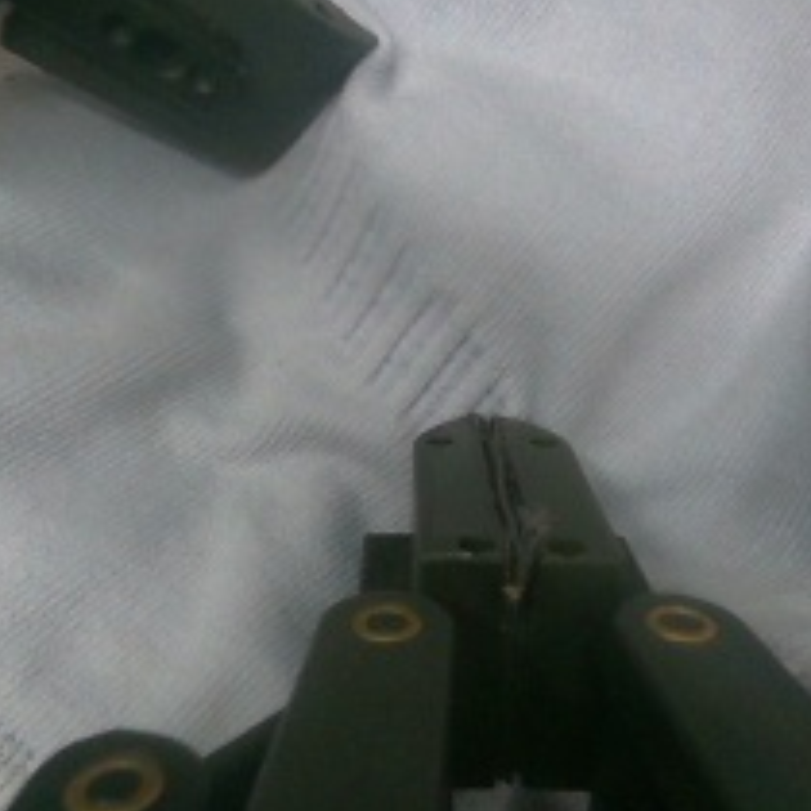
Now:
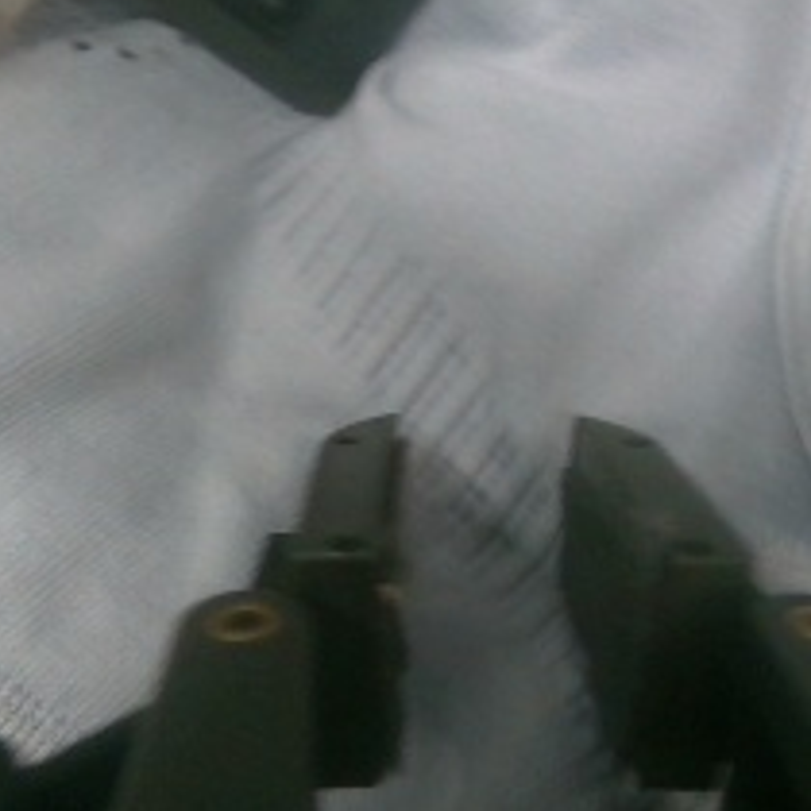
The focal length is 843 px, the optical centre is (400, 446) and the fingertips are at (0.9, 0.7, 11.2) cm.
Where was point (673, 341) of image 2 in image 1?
[707, 387]
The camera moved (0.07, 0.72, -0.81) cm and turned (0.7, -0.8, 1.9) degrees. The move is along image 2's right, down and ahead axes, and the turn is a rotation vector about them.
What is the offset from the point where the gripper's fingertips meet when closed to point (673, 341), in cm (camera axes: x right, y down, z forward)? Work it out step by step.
In image 1: (707, 387)
Lens distortion: small
With the camera's turn undone = (707, 387) rotated by (-0.7, 0.8, -1.9) degrees = (718, 387)
Shift in y = 387 − 341 = 46 px
Pixels from centre = 387 − 446 = -59 px
Depth = (focal length × move down − pixels from centre × move ahead) ÷ shift = (843 × 0.72 − (-59) × (-0.81)) ÷ 46 = (606.96 − 47.79) ÷ 46 = 559.17 ÷ 46 = 12.2 cm
Right of the camera = (x − centre x) × depth ÷ focal length = (673 − 400) × 12.2 ÷ 843 = 4.0 cm
Down from the camera = (y − centre y) × depth ÷ focal length = (341 − 446) × 12.2 ÷ 843 = -1.5 cm
From the fingertips = (right, down, depth) − fingertips = (4.0, -1.5, 12.2) − (0.9, 0.7, 11.2) = (3.1, -2.2, 1.0) cm
Would closing now pinch that exact spot? no
